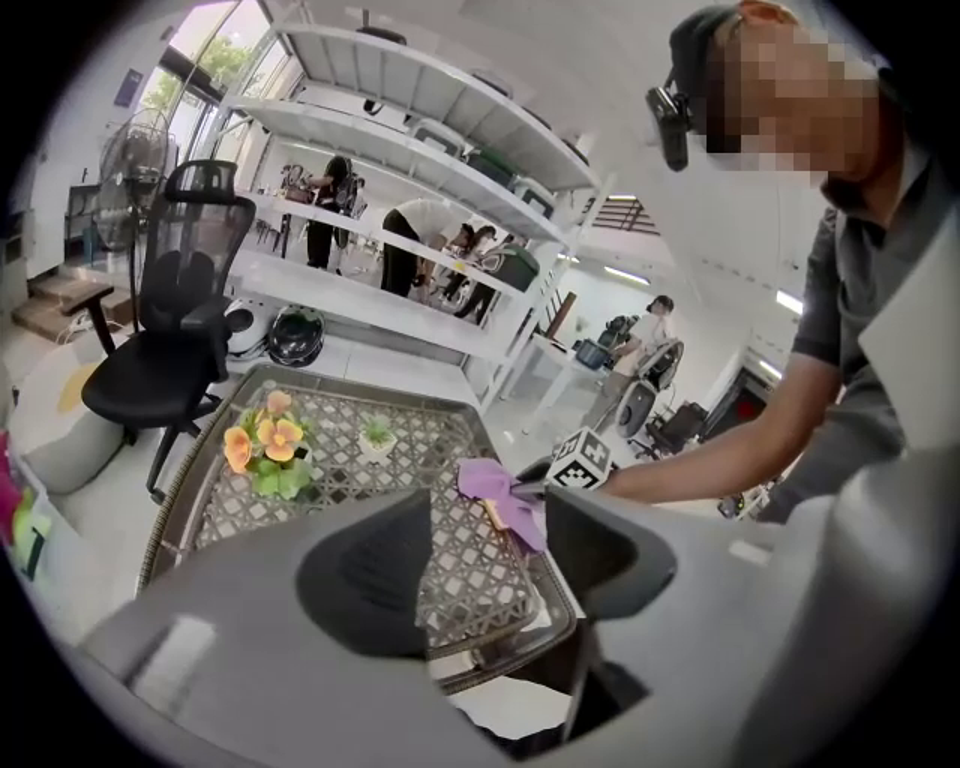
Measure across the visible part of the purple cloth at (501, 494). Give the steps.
True size ≈ 20.7 cm
Endpoints: (460, 461), (535, 522)
Apparent size = √((535 - 460)² + (522 - 461)²) = 97 px
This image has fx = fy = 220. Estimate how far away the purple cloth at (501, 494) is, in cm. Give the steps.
Distance = focal length × true size / apparent size = 220 × 20.7 / 97 = 46.9 cm
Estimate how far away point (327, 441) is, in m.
0.389
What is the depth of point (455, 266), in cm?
103.8
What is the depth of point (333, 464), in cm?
35.8
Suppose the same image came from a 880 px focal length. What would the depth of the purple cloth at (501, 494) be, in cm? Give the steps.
Distance = focal length × true size / apparent size = 880 × 20.7 / 97 = 187.8 cm
